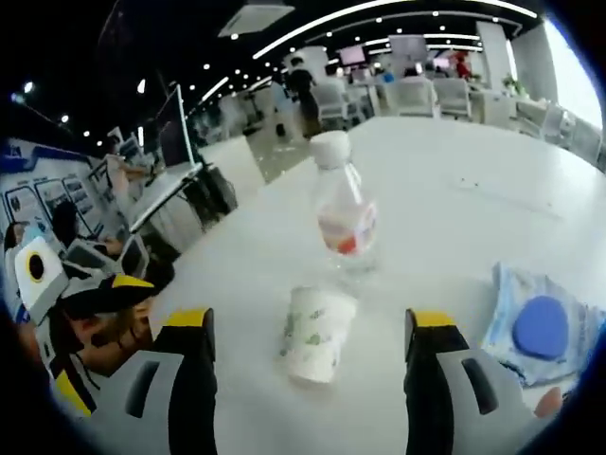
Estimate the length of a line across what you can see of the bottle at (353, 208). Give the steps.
Real size ≈ 5.5 cm
Opposite edges: (317, 215), (376, 204)
Apparent size = sqrt((376 - 317)^2 + (215 - 204)^2) = 60 px
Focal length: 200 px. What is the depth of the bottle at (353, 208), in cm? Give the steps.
Distance = focal length * real size / apparent size = 200 * 5.5 / 60 = 18.3 cm
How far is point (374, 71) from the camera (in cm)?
250.3
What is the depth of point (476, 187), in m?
0.29
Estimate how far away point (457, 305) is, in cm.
16.5
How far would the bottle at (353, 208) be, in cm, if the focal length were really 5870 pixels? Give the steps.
Distance = focal length * real size / apparent size = 5870 * 5.5 / 60 = 538.1 cm
